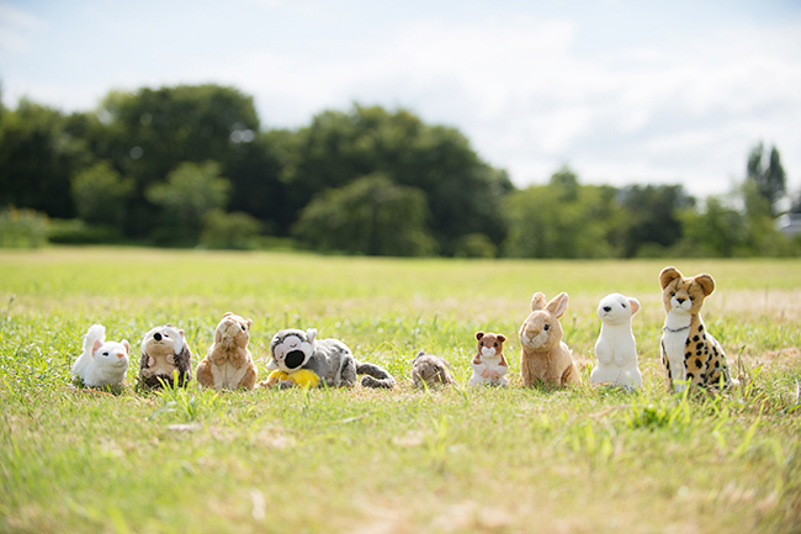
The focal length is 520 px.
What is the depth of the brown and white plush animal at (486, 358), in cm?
346.5
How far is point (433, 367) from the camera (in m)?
3.535
